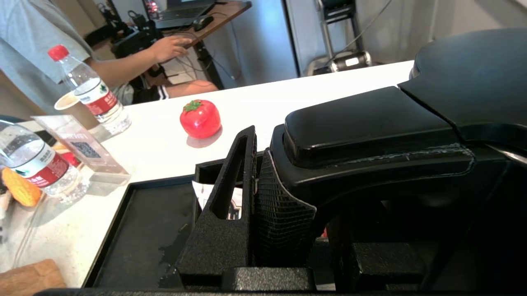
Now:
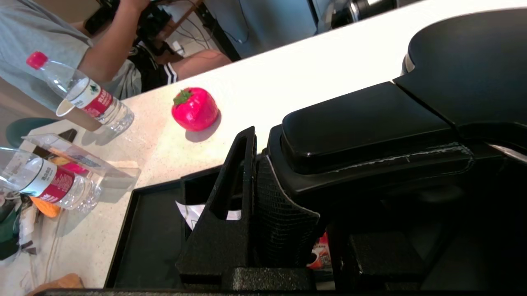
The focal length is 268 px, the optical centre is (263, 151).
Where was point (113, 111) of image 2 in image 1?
[115, 112]
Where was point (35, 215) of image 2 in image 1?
[8, 203]
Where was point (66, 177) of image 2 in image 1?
[62, 164]
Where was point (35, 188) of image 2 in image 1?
[30, 167]
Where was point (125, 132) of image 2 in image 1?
[121, 134]
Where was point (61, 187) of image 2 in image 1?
[55, 172]
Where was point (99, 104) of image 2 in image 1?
[104, 103]
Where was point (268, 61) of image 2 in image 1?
[269, 90]
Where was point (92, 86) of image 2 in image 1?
[102, 86]
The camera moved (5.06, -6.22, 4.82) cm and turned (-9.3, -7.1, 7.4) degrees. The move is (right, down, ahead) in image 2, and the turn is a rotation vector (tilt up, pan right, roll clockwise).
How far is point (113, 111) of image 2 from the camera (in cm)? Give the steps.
In image 1: (115, 112)
Lens distortion: small
With the camera's turn undone = (115, 112) rotated by (9.3, 7.1, -7.4) degrees = (146, 87)
Shift in x = 146 - 113 = 33 px
Pixels from centre = 146 - 263 = -117 px
Depth = (focal length * move right - pixels from centre * move ahead) / shift = (268 * 5.06 - (-117) * 4.82) / 33 = (1356.08 - (-563.94)) / 33 = 1920.02 / 33 = 58.2 cm
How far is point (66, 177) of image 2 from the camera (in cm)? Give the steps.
In image 1: (62, 164)
Lens distortion: small
With the camera's turn undone = (62, 164) rotated by (9.3, 7.1, -7.4) degrees = (110, 143)
Shift in x = 110 - 66 = 44 px
Pixels from centre = 110 - 263 = -153 px
Depth = (focal length * move right - pixels from centre * move ahead) / shift = (268 * 5.06 - (-153) * 4.82) / 44 = (1356.08 - (-737.46)) / 44 = 2093.54 / 44 = 47.6 cm
